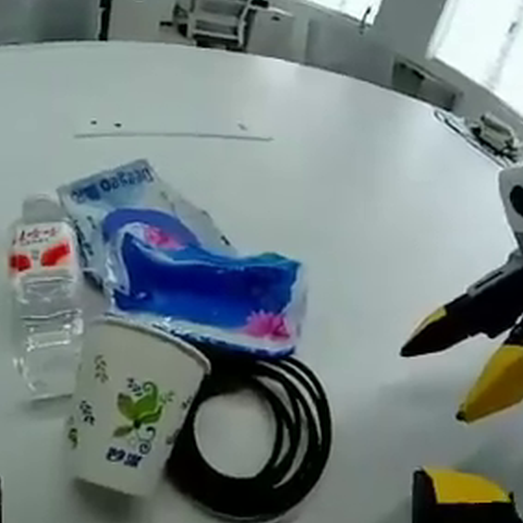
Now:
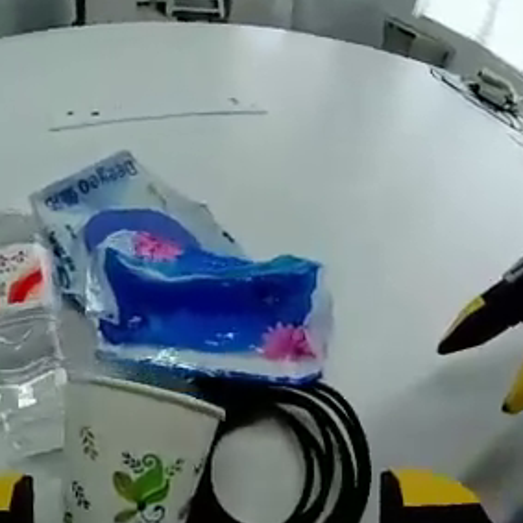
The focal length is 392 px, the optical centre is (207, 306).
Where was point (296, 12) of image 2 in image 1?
[310, 45]
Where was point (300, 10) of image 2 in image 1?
[314, 44]
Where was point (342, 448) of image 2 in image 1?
[309, 417]
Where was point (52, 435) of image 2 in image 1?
[65, 380]
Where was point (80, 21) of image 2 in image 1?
[104, 35]
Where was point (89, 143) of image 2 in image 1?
[111, 150]
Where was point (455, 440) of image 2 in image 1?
[415, 430]
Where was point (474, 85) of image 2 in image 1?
[476, 129]
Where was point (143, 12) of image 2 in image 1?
[165, 32]
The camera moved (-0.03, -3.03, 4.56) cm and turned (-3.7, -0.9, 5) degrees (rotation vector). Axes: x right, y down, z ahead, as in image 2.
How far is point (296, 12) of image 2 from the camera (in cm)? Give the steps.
In image 1: (310, 45)
Lens distortion: too large to triangulate
Depth: about 115.5 cm
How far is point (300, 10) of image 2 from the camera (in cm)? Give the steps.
In image 1: (314, 44)
Lens distortion: too large to triangulate
Depth: about 115.1 cm
